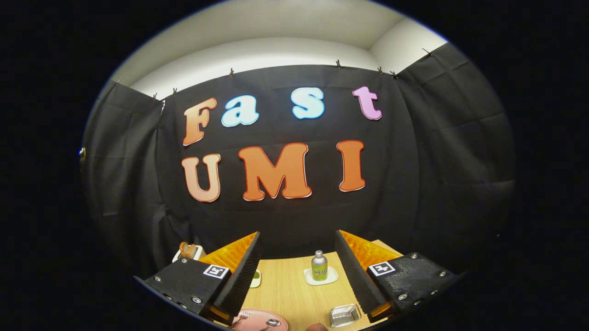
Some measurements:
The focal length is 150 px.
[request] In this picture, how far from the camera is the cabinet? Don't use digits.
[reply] not in the image
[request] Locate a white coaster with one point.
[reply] (332, 277)
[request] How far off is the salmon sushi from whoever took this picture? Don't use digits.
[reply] no salmon sushi in this image
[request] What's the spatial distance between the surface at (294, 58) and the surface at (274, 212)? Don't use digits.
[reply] one hundred twenty-five centimetres
